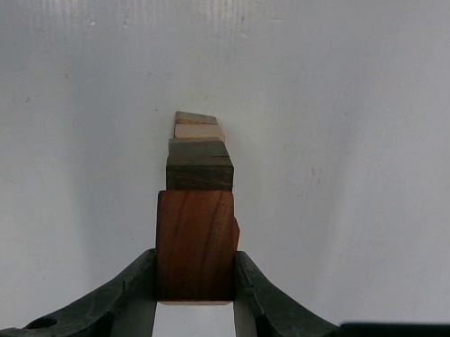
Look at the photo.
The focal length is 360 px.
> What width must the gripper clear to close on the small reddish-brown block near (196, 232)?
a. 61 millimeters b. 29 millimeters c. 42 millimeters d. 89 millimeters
b
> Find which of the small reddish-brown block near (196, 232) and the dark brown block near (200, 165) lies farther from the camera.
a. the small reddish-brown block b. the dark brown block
b
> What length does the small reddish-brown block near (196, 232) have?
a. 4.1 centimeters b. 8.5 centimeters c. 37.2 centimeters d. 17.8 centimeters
a
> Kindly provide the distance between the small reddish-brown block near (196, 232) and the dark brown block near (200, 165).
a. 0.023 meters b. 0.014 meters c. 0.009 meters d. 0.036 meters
d
